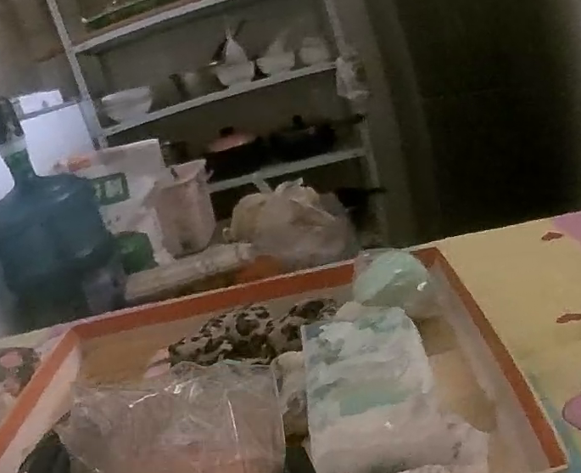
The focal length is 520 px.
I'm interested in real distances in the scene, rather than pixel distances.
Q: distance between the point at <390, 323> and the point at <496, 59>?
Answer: 1770 mm
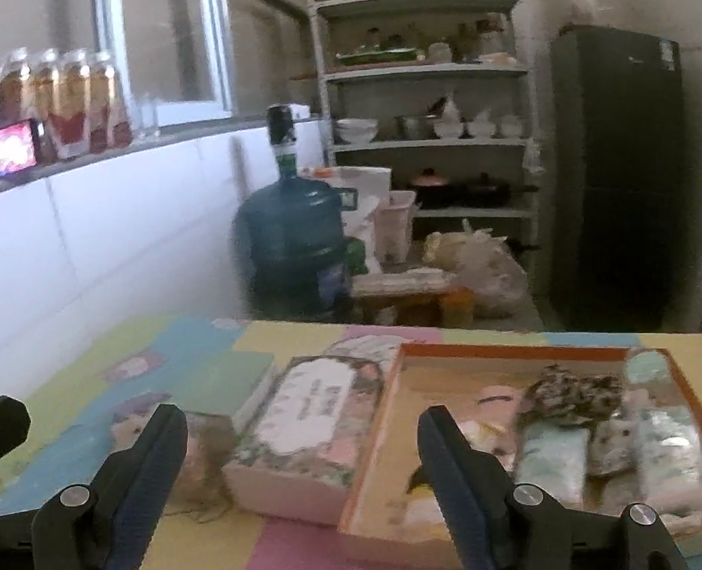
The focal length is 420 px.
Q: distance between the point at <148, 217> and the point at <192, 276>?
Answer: 187 mm
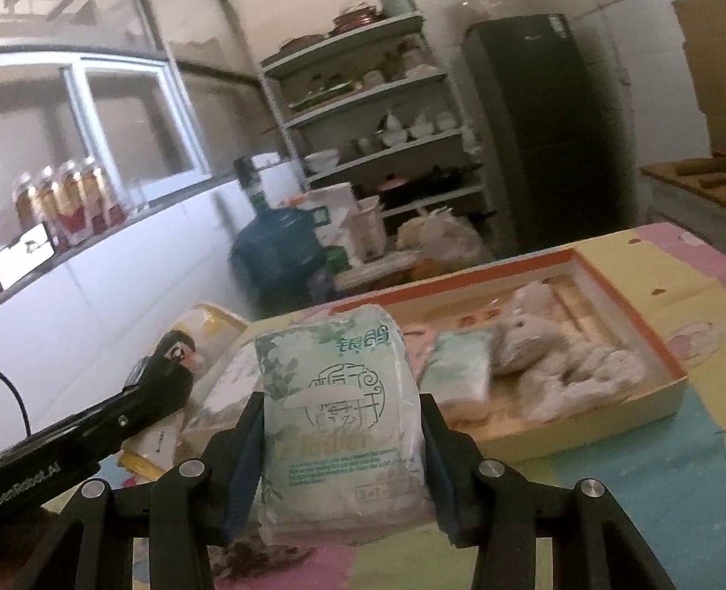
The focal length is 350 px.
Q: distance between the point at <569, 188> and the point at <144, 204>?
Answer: 1901 mm
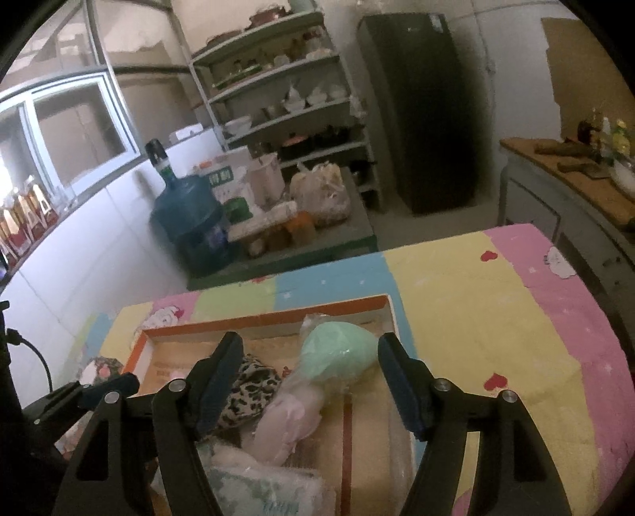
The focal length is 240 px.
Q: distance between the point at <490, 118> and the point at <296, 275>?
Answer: 1768 mm
